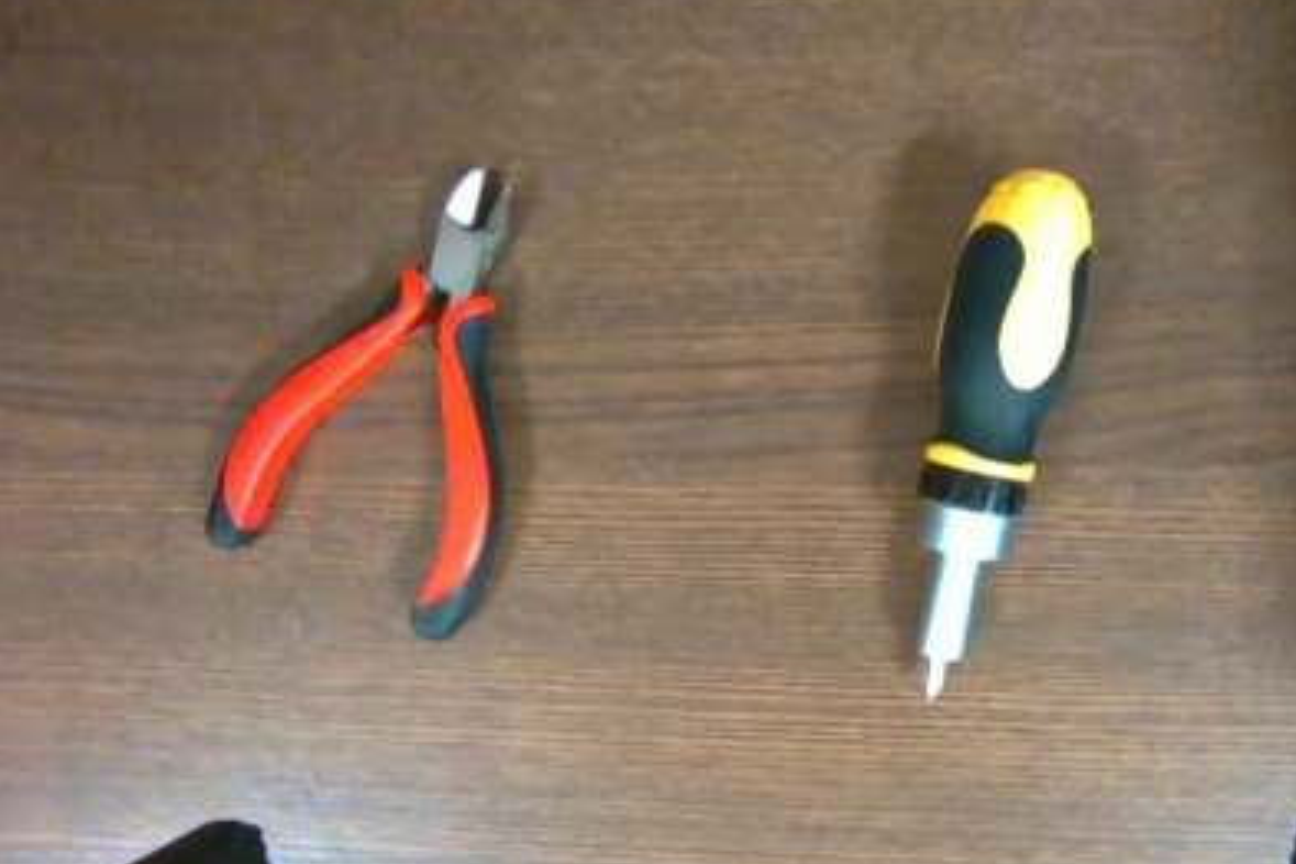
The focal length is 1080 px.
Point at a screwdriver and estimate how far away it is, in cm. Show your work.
Position in the image: (1017, 298)
Edges: (927, 700), (1044, 172)
Apparent size = sqrt((1044 - 927)**2 + (700 - 172)**2) = 541 px
Real size ~ 12.3 cm
Distance from the camera = focal length * real size / apparent size = 1080 * 12.3 / 541 = 24.6 cm
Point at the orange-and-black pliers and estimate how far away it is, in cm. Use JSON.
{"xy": [443, 298], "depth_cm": 25.4}
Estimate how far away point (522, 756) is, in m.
0.263
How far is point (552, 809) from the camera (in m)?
0.263
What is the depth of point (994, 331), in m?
0.226
